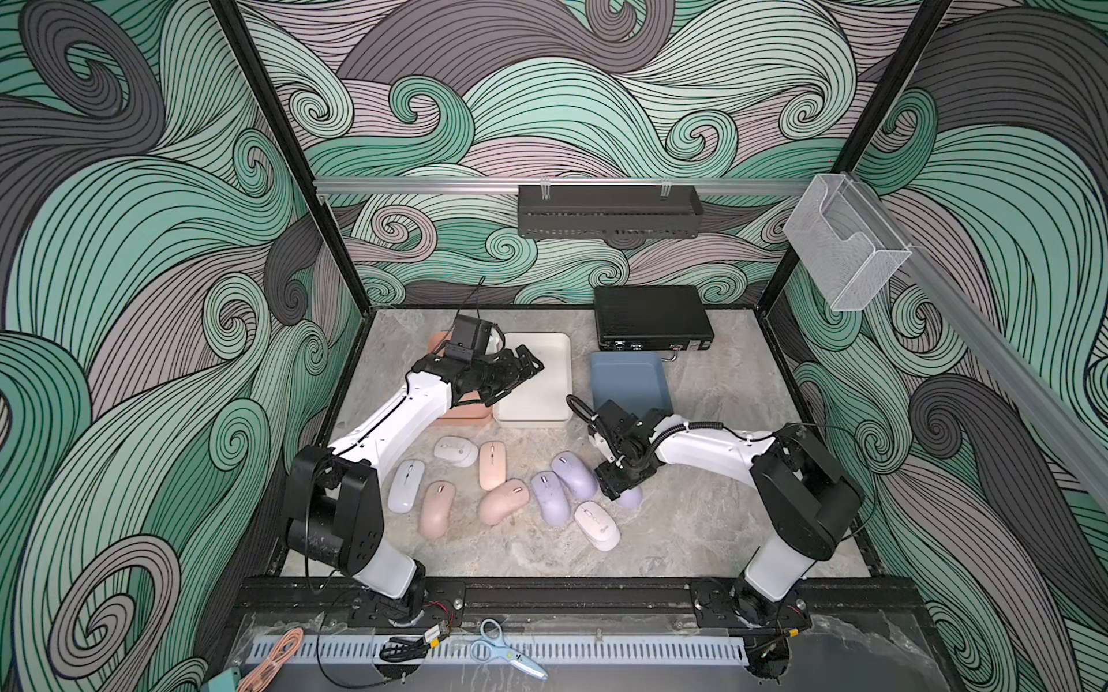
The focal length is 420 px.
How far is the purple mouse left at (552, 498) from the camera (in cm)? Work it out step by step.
Edge pixels: (543, 470), (561, 526)
Actual span ≈ 11.4 cm
Span in the image = √((561 - 543)² + (526 - 470)²) = 59 px
Distance from the camera = focal length · actual span / span in the image = 420 · 11.4 / 59 = 81.2 cm
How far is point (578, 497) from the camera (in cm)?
87.1
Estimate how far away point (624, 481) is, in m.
0.80
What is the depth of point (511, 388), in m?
0.78
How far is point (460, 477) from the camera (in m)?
0.91
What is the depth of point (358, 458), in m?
0.46
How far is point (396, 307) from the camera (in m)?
1.28
